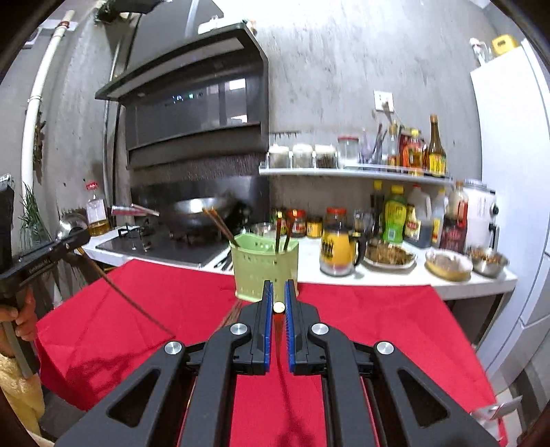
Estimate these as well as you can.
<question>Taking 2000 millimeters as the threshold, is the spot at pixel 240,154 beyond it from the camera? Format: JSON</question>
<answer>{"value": false}</answer>
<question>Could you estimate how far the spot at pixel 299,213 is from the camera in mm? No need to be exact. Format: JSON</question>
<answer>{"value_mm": 883}</answer>
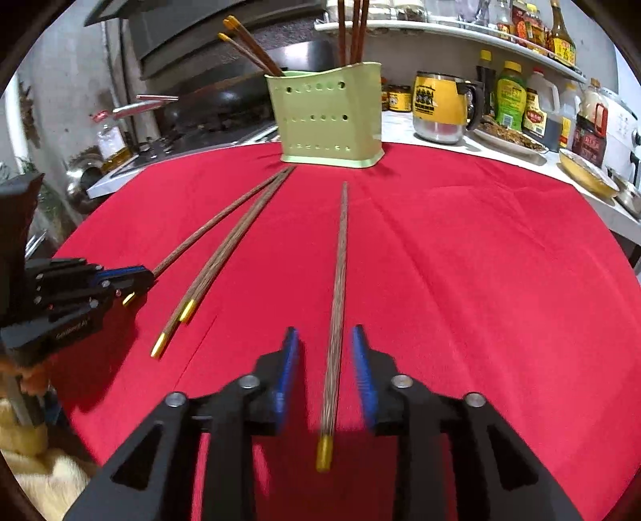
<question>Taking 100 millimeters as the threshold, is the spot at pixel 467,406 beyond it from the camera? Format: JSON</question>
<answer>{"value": false}</answer>
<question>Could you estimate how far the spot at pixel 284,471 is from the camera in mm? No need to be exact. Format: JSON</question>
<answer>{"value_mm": 86}</answer>
